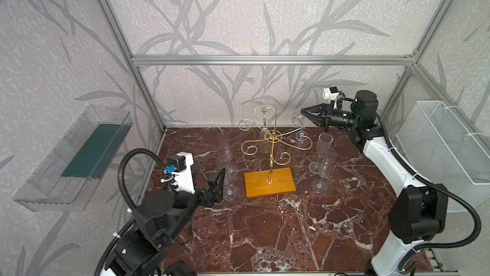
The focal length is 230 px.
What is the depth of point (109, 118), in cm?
88.9
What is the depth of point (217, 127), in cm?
124.8
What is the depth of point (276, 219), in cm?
90.8
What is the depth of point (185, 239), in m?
0.859
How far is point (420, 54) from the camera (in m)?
0.933
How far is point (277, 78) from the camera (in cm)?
106.6
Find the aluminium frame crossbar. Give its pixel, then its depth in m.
(392, 59), 0.960 m
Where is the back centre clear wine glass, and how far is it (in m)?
(264, 111), 0.812 m
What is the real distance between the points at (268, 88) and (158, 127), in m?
0.633
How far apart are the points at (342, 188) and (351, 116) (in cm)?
41.5
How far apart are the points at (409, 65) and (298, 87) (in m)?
0.475
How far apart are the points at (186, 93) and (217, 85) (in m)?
0.165
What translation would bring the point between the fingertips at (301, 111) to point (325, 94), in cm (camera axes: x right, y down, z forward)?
8.0, -5.4, -0.8
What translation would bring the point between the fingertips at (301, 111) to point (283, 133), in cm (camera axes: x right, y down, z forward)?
-6.1, 7.7, 0.1
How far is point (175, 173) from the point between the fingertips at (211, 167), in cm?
13.5
